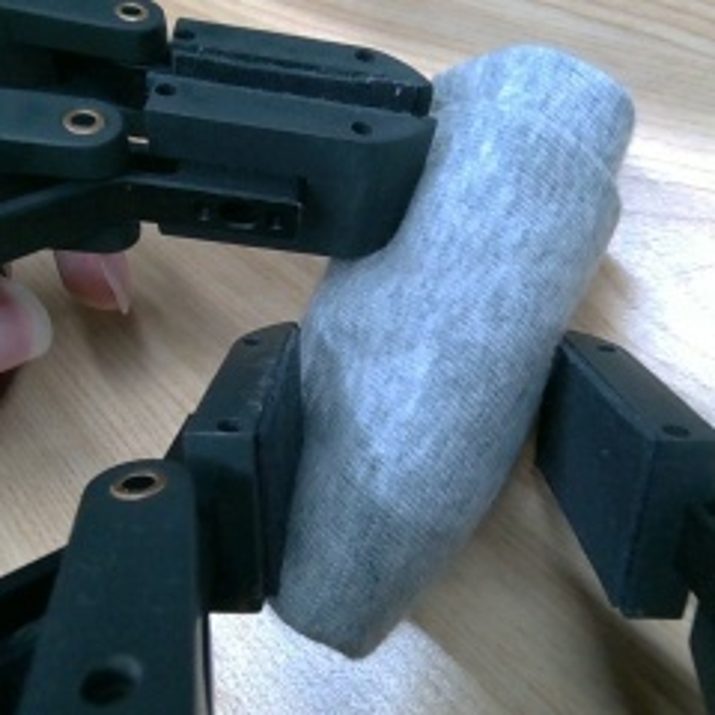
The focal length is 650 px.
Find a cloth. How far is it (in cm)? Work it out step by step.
Position in the image: (484, 251)
Edge pixels: (299, 630), (561, 55)
Apparent span = sqrt((561 - 299)^2 + (630 - 55)^2) = 632 px
True span: about 8.0 cm
Depth = focal length * true span / apparent span = 650 * 8.0 / 632 = 8.2 cm
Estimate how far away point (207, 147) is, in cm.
8.9
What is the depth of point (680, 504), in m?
0.068
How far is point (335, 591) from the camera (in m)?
0.079
